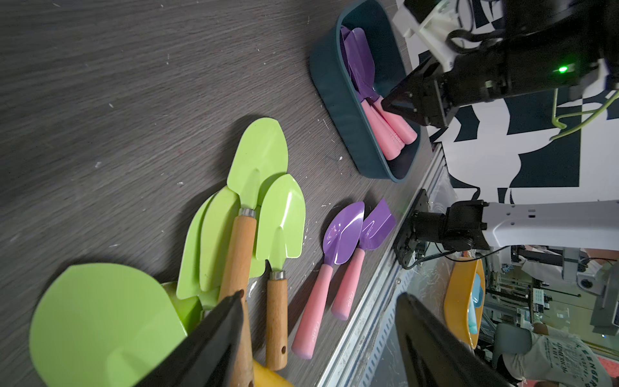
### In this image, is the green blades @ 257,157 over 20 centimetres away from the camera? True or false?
True.

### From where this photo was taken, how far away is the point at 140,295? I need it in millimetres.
156 millimetres.

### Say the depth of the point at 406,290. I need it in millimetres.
486 millimetres.

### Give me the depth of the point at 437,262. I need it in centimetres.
63.3 centimetres.

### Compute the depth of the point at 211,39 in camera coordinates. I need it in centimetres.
21.0 centimetres.

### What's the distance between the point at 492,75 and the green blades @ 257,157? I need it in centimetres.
26.2 centimetres.

